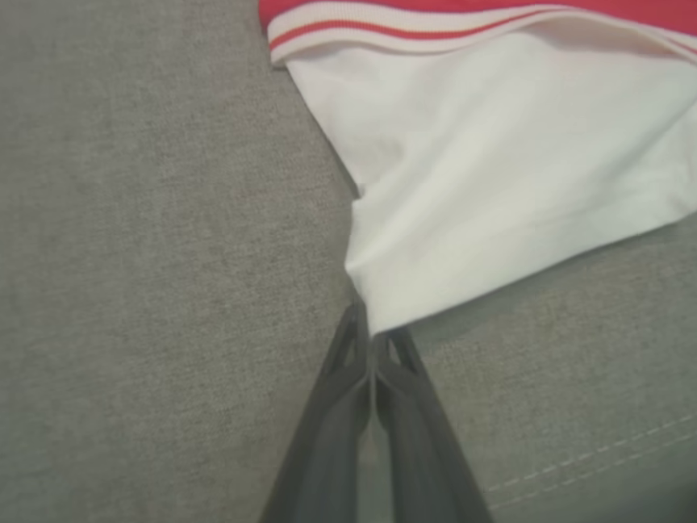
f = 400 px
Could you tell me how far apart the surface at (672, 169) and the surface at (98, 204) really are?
Somewhere around 184 millimetres.
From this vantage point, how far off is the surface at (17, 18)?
152 millimetres from the camera.
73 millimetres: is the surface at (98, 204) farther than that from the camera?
yes
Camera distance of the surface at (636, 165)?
About 123 millimetres.
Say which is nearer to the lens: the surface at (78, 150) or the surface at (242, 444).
Closer: the surface at (242, 444)
